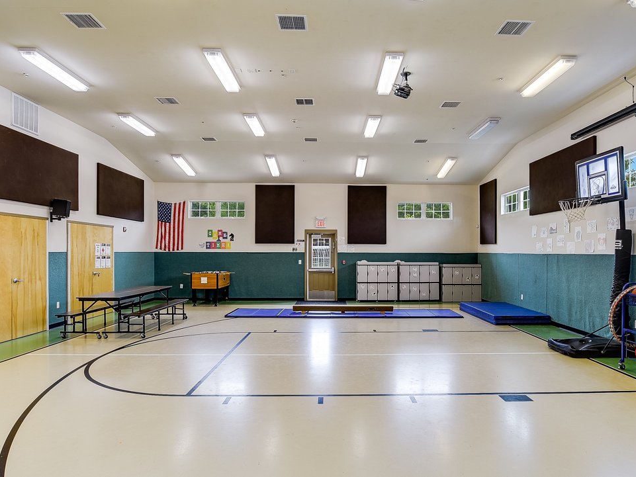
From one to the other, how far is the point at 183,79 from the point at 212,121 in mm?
2073

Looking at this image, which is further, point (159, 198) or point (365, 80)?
point (159, 198)

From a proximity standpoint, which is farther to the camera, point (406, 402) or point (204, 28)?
point (204, 28)

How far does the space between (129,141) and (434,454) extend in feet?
32.5

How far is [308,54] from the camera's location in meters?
5.56

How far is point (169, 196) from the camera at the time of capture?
1297 cm

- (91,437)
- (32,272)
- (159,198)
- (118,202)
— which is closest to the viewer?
(91,437)

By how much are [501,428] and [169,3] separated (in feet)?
17.8

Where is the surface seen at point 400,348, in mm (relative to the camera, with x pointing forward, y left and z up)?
(6272, -1325, -1757)

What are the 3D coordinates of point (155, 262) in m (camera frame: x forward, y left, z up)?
(12.93, 5.02, -0.77)

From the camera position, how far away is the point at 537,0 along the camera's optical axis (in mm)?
4168

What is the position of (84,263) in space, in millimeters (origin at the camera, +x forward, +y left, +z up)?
(9244, 5117, -555)

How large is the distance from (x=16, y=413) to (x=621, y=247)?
304 inches

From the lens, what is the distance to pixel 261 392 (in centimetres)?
443

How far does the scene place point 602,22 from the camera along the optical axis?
445 centimetres

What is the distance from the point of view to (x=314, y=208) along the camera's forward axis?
12772mm

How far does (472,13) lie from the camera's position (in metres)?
4.45

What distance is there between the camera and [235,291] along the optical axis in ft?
42.2

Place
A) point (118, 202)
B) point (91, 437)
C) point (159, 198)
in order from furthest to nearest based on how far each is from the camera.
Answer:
1. point (159, 198)
2. point (118, 202)
3. point (91, 437)

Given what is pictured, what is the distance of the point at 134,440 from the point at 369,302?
9.27 m

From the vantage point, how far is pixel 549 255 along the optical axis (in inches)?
319

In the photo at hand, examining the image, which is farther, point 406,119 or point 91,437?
point 406,119

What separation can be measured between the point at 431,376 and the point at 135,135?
8.54 m
